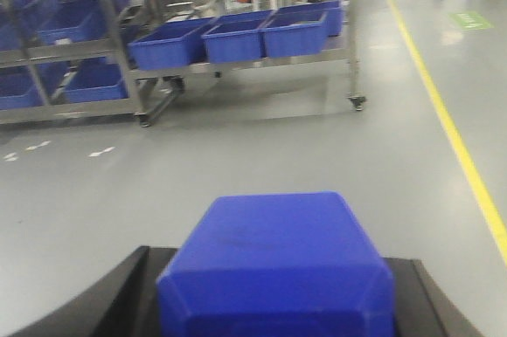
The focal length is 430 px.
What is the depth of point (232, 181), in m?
2.119
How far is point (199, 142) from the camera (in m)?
2.541
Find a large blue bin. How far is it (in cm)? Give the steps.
Pixel: (276, 309)
Opposite edges: (160, 306), (392, 306)
Apparent span = 392 - 160 = 232 px
Real span ≈ 4.4 cm
Distance = focal length · real span / apparent span = 430 · 4.4 / 232 = 8.2 cm
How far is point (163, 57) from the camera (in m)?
2.546
